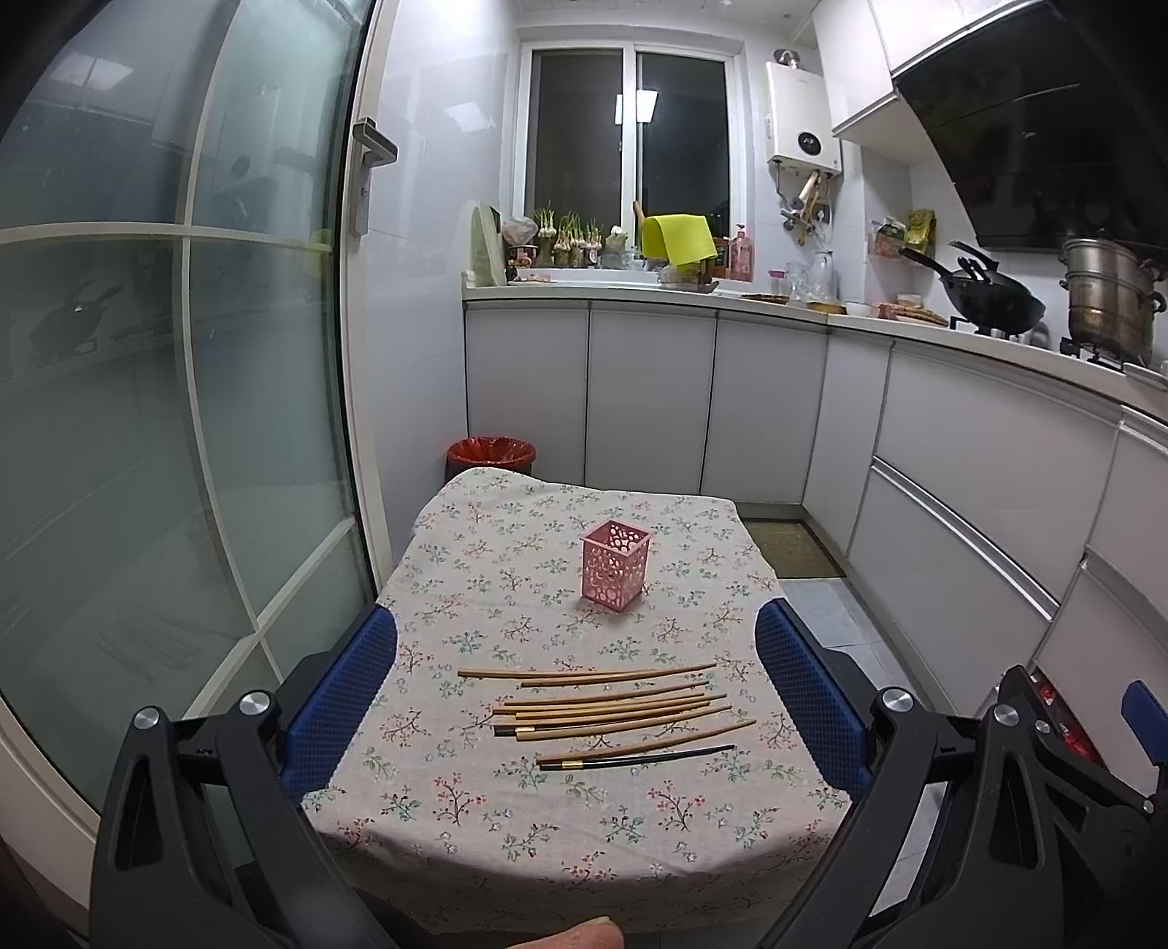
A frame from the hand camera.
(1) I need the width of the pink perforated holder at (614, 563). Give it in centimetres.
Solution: About 9.4 centimetres across.
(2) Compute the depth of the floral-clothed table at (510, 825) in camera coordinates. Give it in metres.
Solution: It's roughly 0.311 metres from the lens.
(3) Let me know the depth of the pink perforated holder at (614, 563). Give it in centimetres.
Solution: Its depth is about 60.4 centimetres.
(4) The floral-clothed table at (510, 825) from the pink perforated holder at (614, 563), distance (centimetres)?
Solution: Somewhere around 36.8 centimetres.
